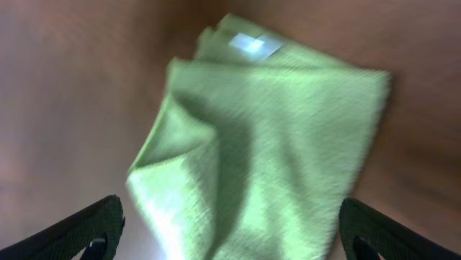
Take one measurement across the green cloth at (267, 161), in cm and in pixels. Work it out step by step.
True size ≈ 15.4 cm
Endpoints: (156, 119), (348, 192)
Size in the image = √((348 − 156)² + (192 − 119)²) = 205 px
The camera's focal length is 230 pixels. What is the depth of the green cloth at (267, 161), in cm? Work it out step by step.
Depth = focal length × true size / size in the image = 230 × 15.4 / 205 = 17.3 cm
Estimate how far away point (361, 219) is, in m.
0.08
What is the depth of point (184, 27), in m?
0.22
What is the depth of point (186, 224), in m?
0.15
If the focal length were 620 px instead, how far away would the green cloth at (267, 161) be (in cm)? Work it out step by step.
Depth = focal length × true size / size in the image = 620 × 15.4 / 205 = 46.6 cm
